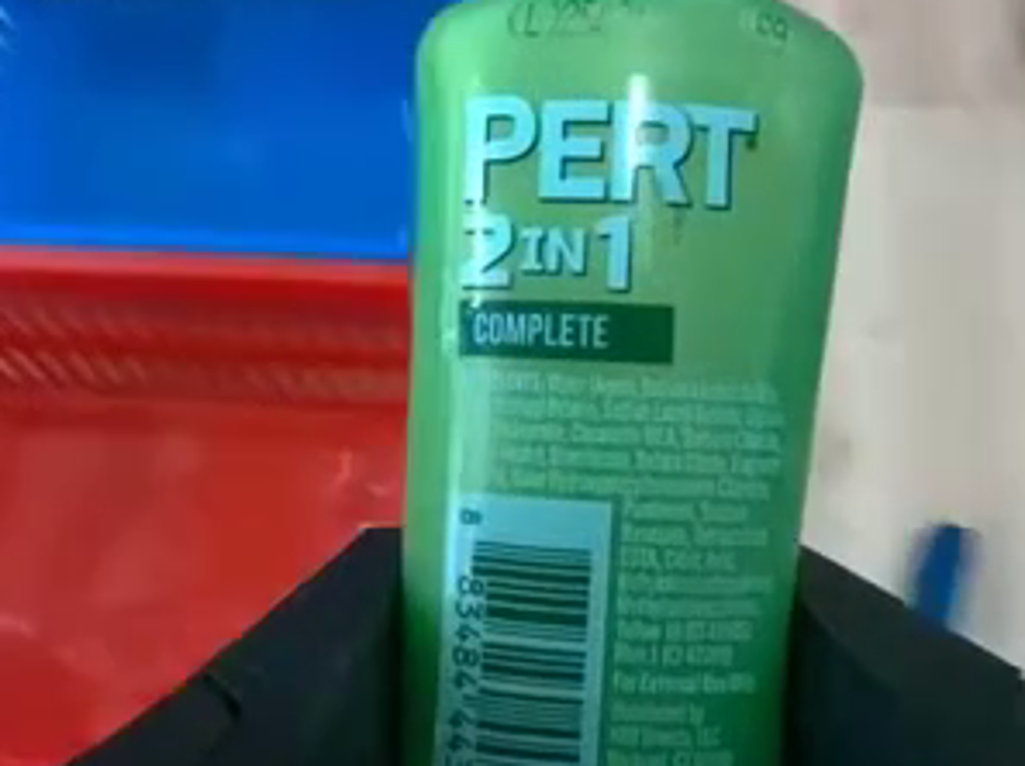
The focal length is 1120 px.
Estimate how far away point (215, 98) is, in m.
0.297
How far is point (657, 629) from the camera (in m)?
0.082
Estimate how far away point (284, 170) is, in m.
0.287
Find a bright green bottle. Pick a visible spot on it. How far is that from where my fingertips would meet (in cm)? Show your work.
Where the fingertips would meet: pixel (575, 582), depth ≈ 11.0 cm
Bright green bottle: pixel (633, 346), depth ≈ 8.1 cm
Forward = object depth − fingertip depth = 8.1 − 11.0 = -2.9 cm
Right of the fingertips ≈ 0.2 cm
Down from the fingertips ≈ -2.2 cm
Straight-line distance = √(forward² + right² + down²) = √((-2.9)² + 0.2² + (-2.2)²) = 3.6 cm
